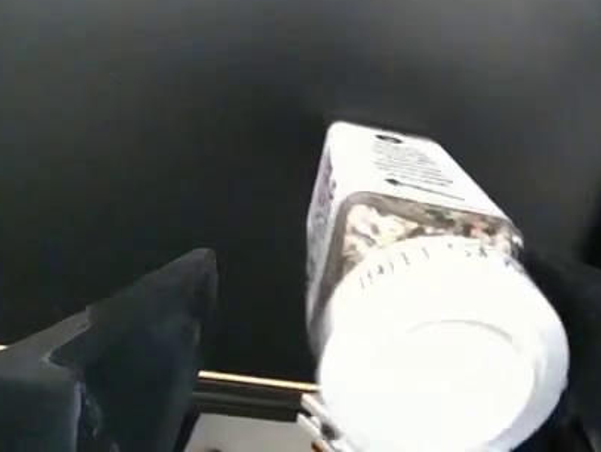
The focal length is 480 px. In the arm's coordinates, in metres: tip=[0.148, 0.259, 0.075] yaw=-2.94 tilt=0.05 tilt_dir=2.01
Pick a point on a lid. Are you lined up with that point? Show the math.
Lid: pixel (446, 357)
Going straight down, the gripper lands at: (375, 269)
Error right in the picture ≈ 0.007 m
Error up in the picture ≈ 0.009 m, ignoring height (the point only appears below the landing spot because of the viewpoint)
Picture right, in the arm's axes = (cos(yaw), sin(yaw)) = (cos(-2.94), sin(-2.94)) = (-0.980, -0.200)
Picture up, in the arm's axes = (-sin(yaw), cos(yaw)) = (0.200, -0.980)
Move = error right × picture right + error up × picture up = 0.007 × (-0.980, -0.200) + 0.009 × (0.200, -0.980) = (-0.005, -0.010) m
Goal = tip + move = (0.148, 0.259) + (-0.005, -0.010) = (0.143, 0.249) m
Length of the move = √((-0.005)² + (-0.010)²) = 0.011 m
Lined up (within 0.02 m)? 0.011 < 0.02, so yes
